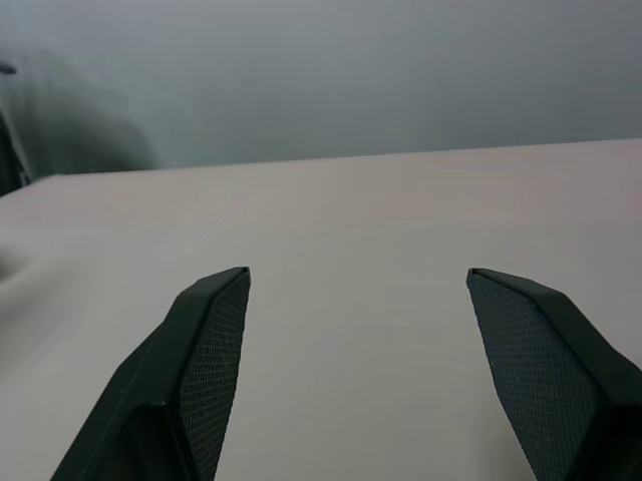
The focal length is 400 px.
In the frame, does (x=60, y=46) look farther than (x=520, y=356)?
Yes

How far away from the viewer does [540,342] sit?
7.0 cm

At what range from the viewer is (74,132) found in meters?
0.861

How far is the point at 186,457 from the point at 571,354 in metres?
0.063

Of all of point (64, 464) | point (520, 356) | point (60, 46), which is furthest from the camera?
point (60, 46)

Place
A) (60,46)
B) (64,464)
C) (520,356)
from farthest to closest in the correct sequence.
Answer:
(60,46) > (520,356) > (64,464)

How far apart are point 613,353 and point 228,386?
2.75 inches

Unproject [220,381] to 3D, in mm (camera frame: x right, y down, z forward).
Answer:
(-18, 27, 76)

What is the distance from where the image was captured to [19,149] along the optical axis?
91.5cm

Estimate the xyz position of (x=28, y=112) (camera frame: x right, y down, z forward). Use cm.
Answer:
(-63.6, -28.3, 86.7)

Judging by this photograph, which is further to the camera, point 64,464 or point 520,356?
point 520,356

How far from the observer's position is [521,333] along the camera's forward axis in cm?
7.7

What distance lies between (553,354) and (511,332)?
1.4 centimetres

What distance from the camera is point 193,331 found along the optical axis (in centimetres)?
6.7

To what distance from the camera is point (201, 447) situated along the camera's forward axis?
65 millimetres

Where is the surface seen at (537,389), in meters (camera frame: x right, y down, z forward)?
(0.041, 0.027, 0.072)

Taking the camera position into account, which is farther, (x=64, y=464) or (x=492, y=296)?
(x=492, y=296)

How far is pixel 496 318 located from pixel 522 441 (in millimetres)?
25

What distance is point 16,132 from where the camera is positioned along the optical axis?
896 mm

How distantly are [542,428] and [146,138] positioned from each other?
2.948 ft

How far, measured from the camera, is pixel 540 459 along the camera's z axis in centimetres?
7.0

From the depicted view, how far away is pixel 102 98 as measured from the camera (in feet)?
2.688
